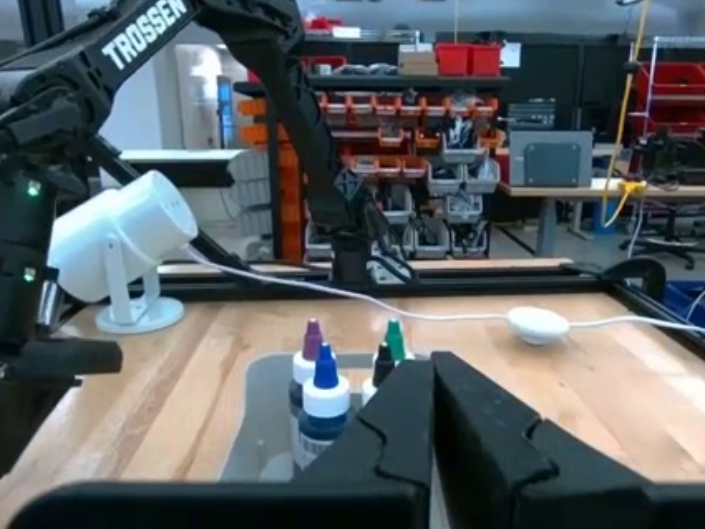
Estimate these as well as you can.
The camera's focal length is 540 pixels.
### So how far away from us is the spot at pixel (596, 252) in this picture?
Approximately 11.0 feet

### the depth at the spot at pixel (697, 85)?
Approximately 11.2 feet

### Check whether the spot at pixel (675, 90) lies at a greater depth than the spot at pixel (400, 78). Write 1 for yes and 0 for no.
1

### i need the depth for the spot at pixel (457, 126)
Approximately 7.1 feet

### From where this photo was taken, how far away is the spot at pixel (413, 146)?
Approximately 7.3 feet

### What's the z-distance of the spot at pixel (83, 40) from the camera?
Approximately 1.3 feet

### Quick check: how far is the spot at pixel (83, 40) from the spot at pixel (596, 252)?
Approximately 11.3 feet

### what's the real distance the spot at pixel (400, 78) to the spot at pixel (697, 85)
Approximately 8.1 feet

